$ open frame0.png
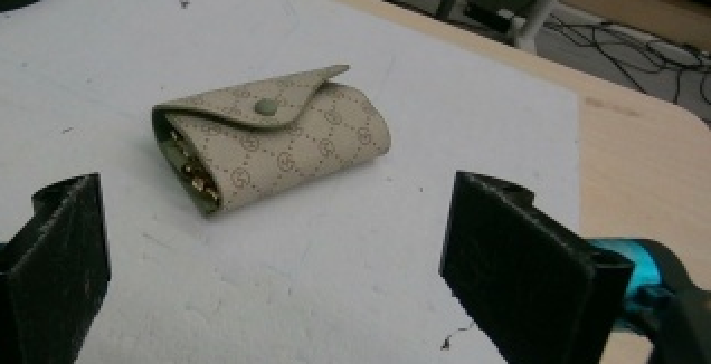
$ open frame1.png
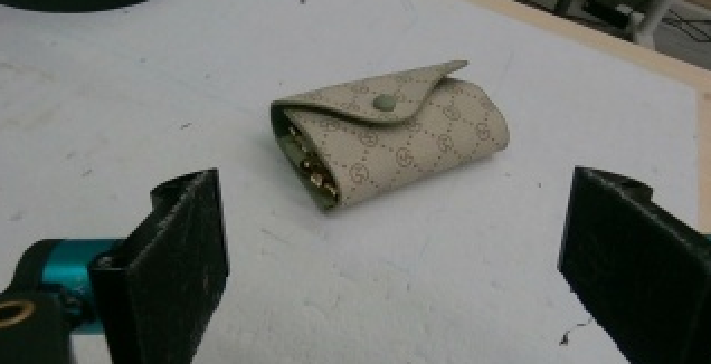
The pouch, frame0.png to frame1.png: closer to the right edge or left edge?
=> right edge
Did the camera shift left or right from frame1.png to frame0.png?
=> right
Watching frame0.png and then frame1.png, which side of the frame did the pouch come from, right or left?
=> left
